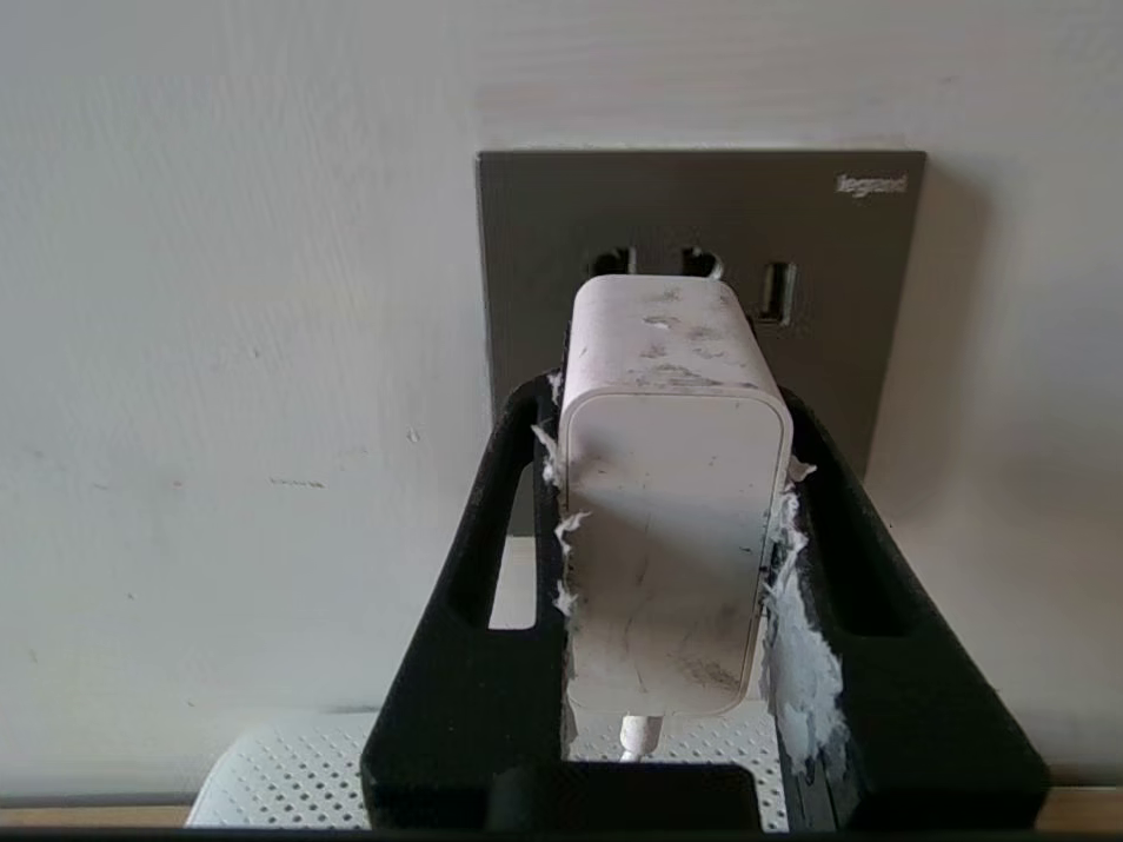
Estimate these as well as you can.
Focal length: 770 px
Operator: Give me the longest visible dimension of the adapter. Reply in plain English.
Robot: The real-world length of the adapter comes to approximately 7.0 cm.
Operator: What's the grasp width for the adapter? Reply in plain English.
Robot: The true width of the adapter is 2.8 cm.
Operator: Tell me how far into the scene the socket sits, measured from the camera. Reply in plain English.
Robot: The image puts the socket at a depth of 15.9 cm.
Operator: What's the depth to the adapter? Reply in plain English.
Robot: The scene depth at the adapter is 9.9 cm.
